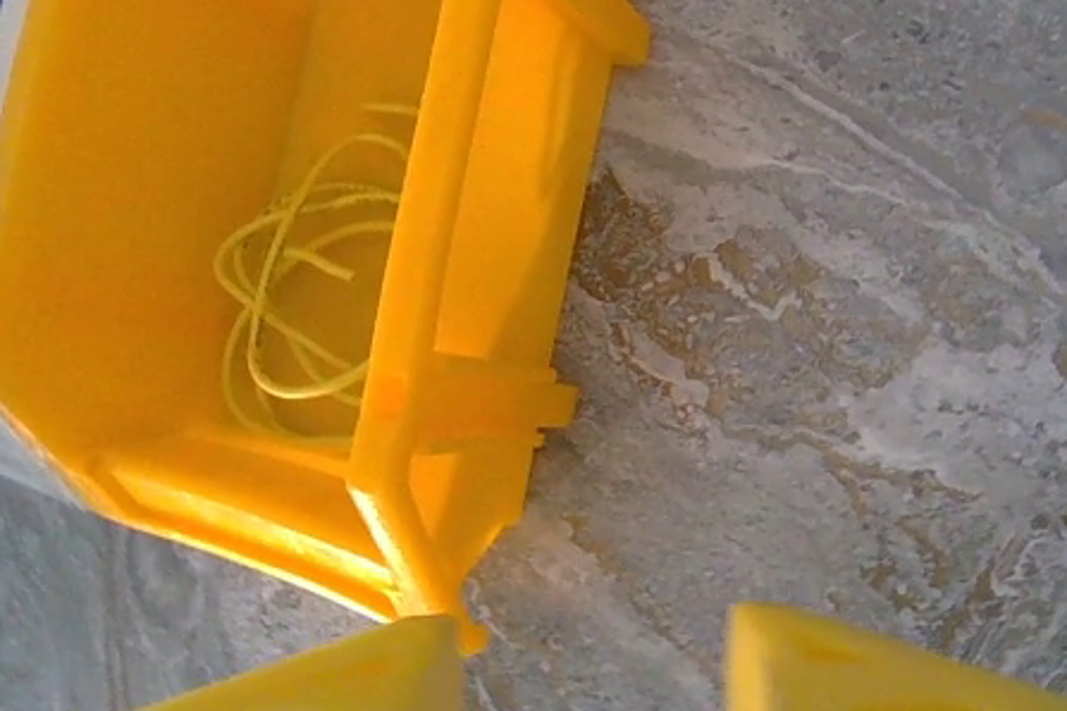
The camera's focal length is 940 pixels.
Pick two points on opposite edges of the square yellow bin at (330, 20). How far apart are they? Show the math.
True span ≈ 13.2 cm
Edge pixels: (7, 81), (580, 198)
Span in pixels = sqrt((580 - 7)^2 + (198 - 81)^2) = 585 px
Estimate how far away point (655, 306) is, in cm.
22.4
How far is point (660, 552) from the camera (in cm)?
21.6
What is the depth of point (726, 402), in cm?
21.4
